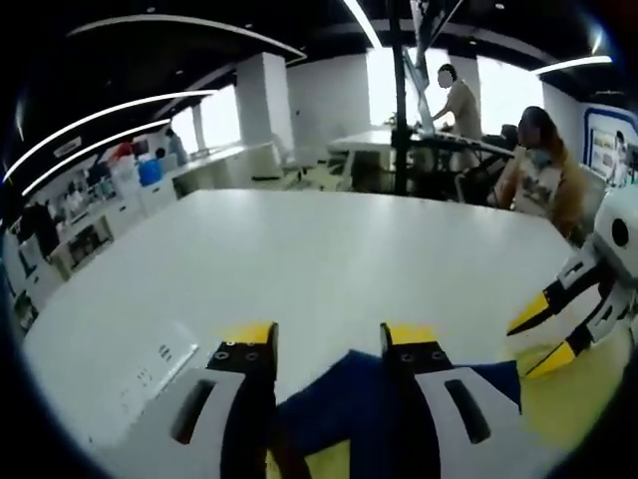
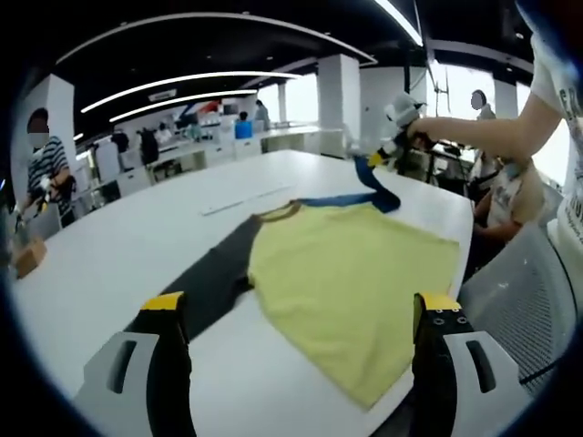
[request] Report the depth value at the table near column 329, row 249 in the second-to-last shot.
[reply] ~0.30 metres.
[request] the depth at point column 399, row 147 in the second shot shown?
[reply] ~0.36 metres.
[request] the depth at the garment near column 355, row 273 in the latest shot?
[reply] ~0.29 metres.
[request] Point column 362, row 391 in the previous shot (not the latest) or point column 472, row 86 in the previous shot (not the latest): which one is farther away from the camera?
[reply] Point column 472, row 86 in the previous shot (not the latest).
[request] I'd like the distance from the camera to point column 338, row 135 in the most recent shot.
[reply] ~3.25 metres.
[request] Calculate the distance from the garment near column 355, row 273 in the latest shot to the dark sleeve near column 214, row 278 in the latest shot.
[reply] ~0.23 metres.
